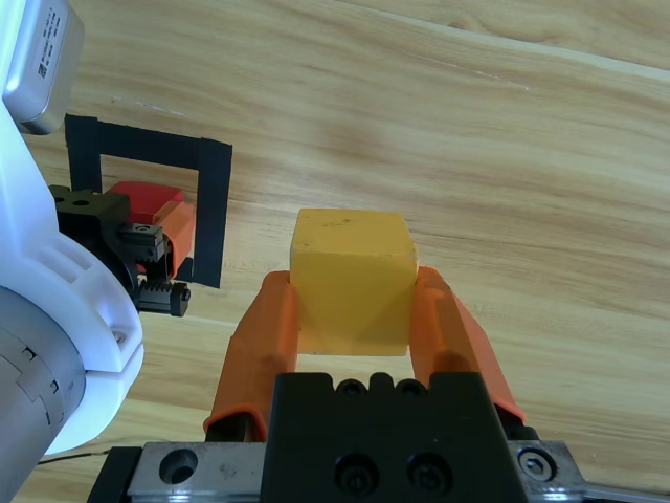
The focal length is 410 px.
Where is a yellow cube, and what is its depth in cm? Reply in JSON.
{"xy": [352, 257], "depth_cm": 12.9}
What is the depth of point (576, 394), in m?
0.337
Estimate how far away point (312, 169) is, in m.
0.260
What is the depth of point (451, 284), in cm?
29.4
